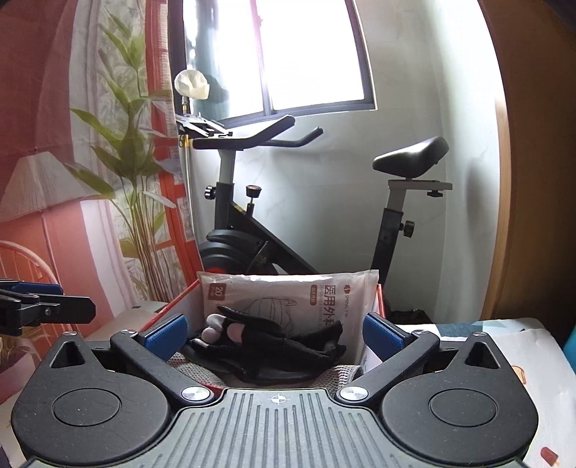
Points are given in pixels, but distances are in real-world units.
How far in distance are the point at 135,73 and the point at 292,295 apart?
75.5 cm

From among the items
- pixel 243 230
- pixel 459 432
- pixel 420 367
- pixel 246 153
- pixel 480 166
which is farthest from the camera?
pixel 246 153

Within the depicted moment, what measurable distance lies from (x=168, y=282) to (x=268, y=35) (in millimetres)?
1262

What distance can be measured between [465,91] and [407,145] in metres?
0.40

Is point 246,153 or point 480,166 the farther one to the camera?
point 246,153

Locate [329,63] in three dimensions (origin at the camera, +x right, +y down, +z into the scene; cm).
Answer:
(25.8, -89.3, 102.9)

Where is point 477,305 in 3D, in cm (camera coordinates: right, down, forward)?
(53.8, 14.2, 55.4)

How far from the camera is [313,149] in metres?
1.06

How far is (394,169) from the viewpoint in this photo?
2.310 feet

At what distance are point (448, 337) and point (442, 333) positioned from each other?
21 mm

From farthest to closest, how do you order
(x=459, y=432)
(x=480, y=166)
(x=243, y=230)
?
1. (x=243, y=230)
2. (x=480, y=166)
3. (x=459, y=432)

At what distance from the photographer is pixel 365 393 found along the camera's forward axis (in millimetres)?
57

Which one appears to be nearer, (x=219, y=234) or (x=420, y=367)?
(x=420, y=367)

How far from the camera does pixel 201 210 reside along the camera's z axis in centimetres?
130.8

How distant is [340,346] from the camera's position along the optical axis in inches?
13.12

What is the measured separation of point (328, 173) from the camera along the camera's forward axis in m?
1.07

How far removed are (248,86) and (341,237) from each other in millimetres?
911

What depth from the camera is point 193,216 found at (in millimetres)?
1313

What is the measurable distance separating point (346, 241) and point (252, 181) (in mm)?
502

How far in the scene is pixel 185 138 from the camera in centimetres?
120.2

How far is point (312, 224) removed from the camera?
46.04 inches

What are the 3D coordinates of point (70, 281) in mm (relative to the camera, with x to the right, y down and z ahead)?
(-466, 67, 481)

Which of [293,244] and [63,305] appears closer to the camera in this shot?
[63,305]
